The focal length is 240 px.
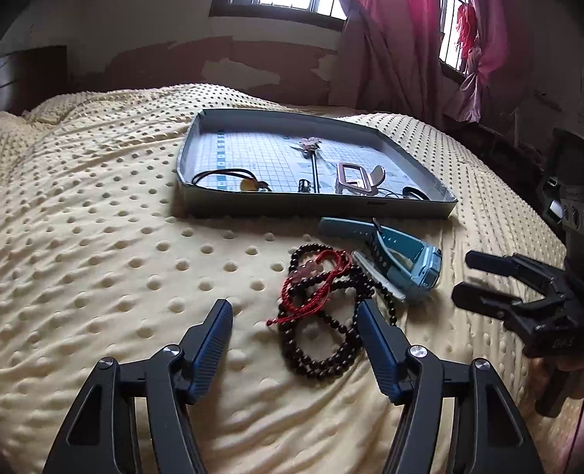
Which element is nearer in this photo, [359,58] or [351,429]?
[351,429]

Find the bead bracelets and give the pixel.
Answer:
(323, 311)

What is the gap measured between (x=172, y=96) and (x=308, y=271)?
1.790ft

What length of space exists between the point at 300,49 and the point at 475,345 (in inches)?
47.91

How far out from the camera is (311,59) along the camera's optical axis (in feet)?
2.951

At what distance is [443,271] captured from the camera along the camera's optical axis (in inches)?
7.84

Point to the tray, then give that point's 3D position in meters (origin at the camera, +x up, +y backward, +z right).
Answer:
(311,208), at (0.025, -0.208, 0.017)

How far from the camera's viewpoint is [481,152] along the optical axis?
0.911 m

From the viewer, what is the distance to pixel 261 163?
280 millimetres

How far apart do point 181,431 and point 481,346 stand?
19.8 cm

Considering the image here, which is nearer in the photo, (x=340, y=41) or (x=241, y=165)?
(x=241, y=165)

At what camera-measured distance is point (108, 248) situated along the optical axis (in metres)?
0.124

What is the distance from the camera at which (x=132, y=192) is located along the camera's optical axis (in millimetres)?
187

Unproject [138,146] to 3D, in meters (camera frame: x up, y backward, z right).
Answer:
(0.118, -0.246, -0.197)

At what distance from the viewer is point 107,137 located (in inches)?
10.12

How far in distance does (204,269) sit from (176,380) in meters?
0.086

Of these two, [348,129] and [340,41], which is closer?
[348,129]

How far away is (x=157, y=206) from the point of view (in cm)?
18.5

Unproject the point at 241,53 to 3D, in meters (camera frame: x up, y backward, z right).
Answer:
(0.851, -0.847, -0.233)
